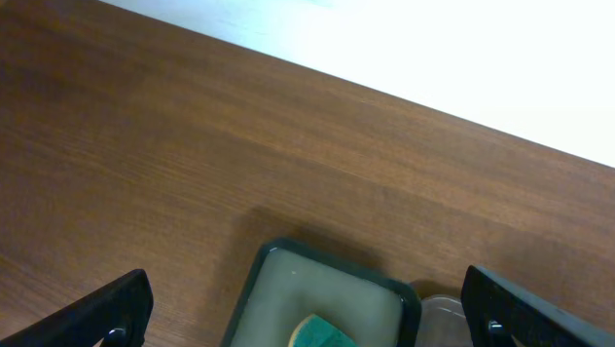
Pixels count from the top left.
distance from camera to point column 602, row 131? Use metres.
Looks like 0.432 m.
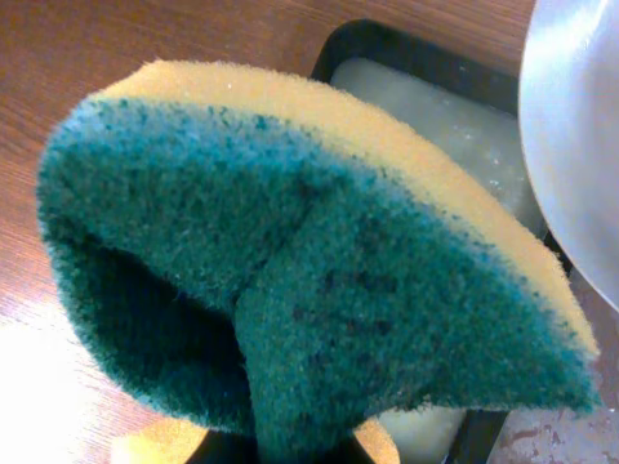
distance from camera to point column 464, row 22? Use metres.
Looks like 0.302 m.
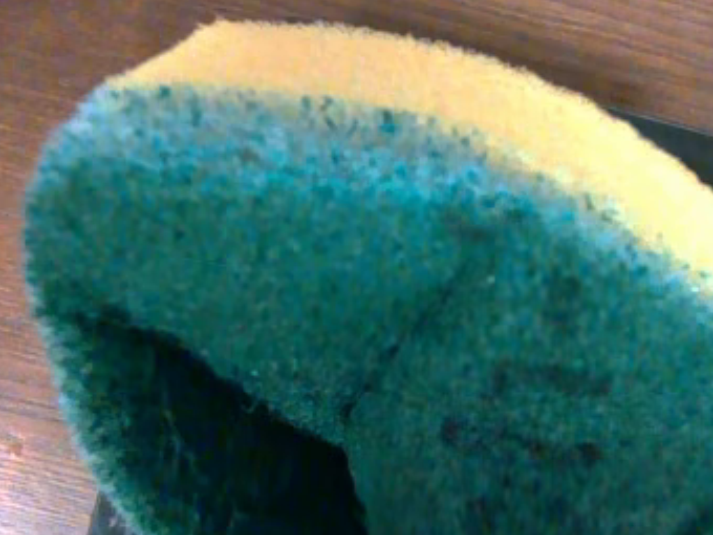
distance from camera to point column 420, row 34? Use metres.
Looks like 0.265 m.
